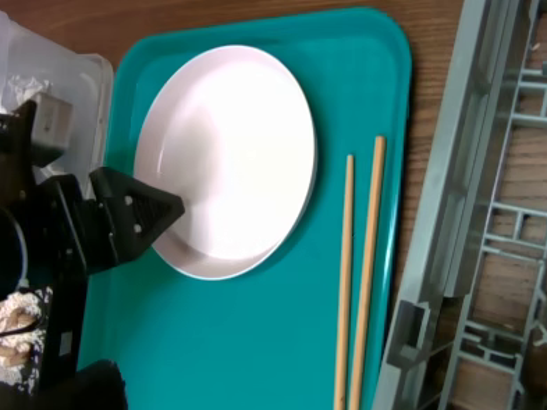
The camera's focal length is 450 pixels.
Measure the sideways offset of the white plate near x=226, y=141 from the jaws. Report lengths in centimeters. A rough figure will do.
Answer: Left: 9 cm.
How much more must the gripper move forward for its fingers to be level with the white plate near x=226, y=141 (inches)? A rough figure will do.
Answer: 11 in.
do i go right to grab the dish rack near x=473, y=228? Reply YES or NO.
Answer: YES.
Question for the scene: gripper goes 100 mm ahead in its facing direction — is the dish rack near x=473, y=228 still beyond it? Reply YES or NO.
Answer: YES.
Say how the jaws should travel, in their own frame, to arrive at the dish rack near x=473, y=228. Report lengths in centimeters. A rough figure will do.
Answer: Right: 7 cm / down: 3 cm / forward: 15 cm.
